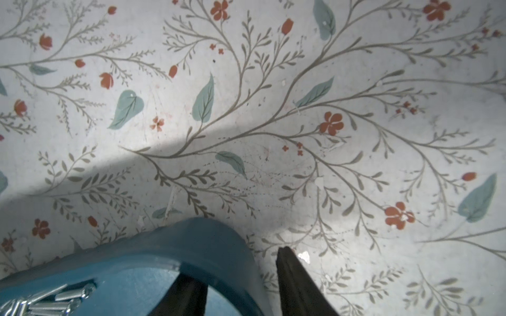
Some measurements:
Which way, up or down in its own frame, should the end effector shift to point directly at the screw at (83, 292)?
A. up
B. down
B. down
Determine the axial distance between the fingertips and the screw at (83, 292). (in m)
0.019 m
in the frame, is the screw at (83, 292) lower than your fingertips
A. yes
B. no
A. yes
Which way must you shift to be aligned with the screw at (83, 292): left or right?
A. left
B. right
A. left
